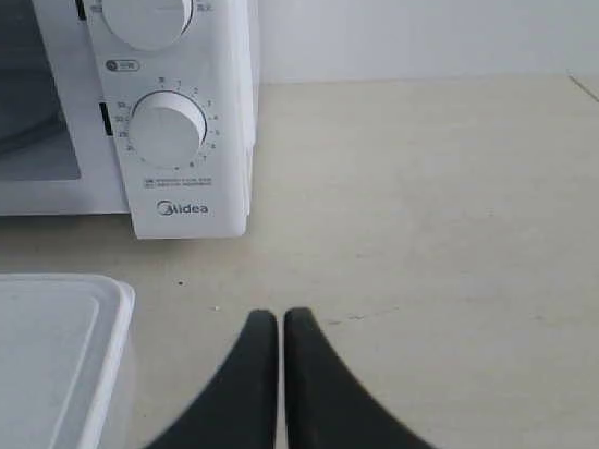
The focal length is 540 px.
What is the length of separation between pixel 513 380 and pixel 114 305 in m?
0.231

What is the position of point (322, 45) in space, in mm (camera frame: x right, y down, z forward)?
(29, -219, 651)

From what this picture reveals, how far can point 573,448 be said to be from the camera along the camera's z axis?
29.1 cm

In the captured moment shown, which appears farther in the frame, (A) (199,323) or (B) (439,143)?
(B) (439,143)

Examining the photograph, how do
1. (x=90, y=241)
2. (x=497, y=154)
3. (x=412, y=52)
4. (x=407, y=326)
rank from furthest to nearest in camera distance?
(x=412, y=52)
(x=497, y=154)
(x=90, y=241)
(x=407, y=326)

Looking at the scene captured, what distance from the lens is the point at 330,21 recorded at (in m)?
0.632

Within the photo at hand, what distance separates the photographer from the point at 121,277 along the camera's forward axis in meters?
0.395

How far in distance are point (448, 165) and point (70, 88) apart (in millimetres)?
345

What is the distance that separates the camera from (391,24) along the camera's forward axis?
0.634 meters

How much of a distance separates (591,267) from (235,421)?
39.7 cm

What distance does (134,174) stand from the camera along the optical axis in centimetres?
36.1

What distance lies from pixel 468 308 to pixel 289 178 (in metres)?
0.209

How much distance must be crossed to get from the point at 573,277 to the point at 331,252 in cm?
17.3

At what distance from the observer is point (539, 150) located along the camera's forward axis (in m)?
0.543

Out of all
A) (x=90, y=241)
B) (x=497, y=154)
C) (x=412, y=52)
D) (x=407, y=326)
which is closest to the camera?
(x=407, y=326)

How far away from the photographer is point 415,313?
367mm

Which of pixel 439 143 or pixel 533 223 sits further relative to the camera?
pixel 439 143

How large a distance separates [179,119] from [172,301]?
130 mm

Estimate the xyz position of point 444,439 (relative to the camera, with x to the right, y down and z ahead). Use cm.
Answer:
(7.7, 11.4, 29.4)

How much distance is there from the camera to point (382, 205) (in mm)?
469

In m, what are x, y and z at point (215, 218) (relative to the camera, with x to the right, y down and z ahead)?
(-0.061, -0.004, 0.386)

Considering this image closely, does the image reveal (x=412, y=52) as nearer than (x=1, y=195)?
No

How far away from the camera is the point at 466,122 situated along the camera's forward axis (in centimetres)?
59.6
